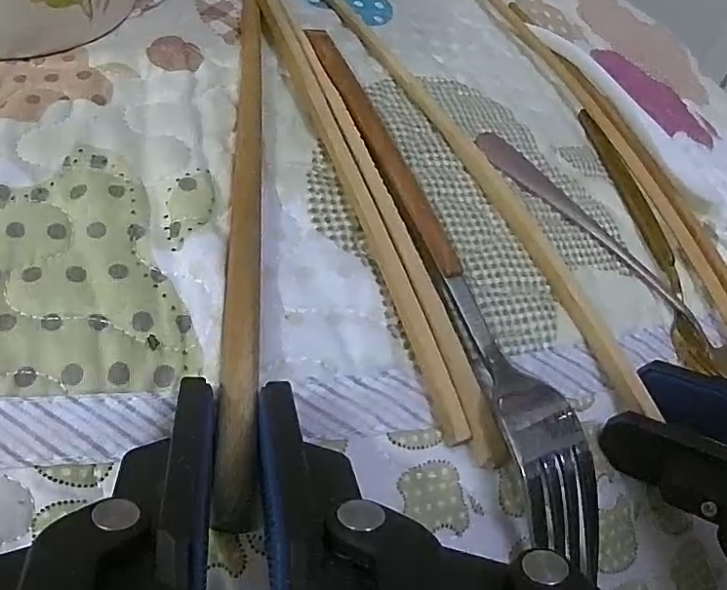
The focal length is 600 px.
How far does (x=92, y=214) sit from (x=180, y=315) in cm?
3.7

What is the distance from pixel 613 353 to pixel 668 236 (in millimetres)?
81

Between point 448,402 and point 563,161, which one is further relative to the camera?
point 563,161

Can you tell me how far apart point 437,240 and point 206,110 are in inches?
3.14

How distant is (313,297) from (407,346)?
0.087ft

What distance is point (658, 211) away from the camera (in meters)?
0.225

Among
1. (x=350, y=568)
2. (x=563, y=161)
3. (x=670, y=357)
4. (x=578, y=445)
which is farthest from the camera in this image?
(x=563, y=161)

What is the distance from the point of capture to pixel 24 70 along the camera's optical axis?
6.28 inches

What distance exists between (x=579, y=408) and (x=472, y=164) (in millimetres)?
88

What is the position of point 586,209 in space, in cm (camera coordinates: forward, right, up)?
(21.1, 8.4, 3.0)

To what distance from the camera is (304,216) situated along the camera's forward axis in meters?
0.162

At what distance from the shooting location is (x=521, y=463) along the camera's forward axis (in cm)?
12.6

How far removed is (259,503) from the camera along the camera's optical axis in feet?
0.362

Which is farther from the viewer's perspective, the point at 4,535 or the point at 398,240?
the point at 398,240

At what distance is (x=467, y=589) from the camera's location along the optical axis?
2.98 inches

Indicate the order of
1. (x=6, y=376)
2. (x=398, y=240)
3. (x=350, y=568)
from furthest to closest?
(x=398, y=240)
(x=6, y=376)
(x=350, y=568)

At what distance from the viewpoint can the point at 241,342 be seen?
12.9 centimetres

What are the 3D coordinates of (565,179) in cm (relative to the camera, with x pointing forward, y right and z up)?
(21.7, 7.8, 4.2)

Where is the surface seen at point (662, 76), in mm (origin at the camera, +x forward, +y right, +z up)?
(332, 197, 131)

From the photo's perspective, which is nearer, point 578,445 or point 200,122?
point 578,445

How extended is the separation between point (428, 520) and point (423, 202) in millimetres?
89

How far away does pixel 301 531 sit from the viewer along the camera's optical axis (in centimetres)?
8.2

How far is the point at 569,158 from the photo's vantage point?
22.7 cm
